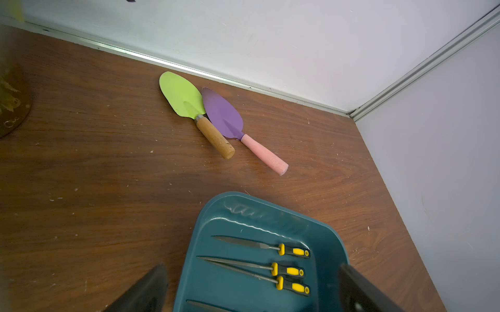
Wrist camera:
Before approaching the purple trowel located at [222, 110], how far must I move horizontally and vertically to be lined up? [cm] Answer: left: 6 centimetres, then up: 3 centimetres
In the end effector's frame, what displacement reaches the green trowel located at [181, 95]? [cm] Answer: left: 12 centimetres, then up: 6 centimetres, then forward: 28 centimetres
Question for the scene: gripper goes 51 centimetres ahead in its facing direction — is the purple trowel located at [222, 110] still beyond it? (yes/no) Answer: no
